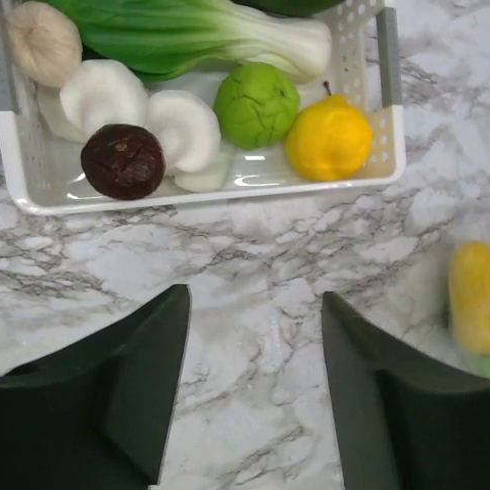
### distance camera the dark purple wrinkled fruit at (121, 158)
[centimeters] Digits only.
24.6

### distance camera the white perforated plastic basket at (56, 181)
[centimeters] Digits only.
32.3

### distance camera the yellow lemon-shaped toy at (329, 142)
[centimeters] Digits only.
33.3

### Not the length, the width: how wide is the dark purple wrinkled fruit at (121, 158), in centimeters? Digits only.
4.9

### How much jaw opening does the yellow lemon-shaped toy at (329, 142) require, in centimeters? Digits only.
7.3

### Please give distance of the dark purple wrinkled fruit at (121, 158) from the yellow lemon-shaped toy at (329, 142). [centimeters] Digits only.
16.9

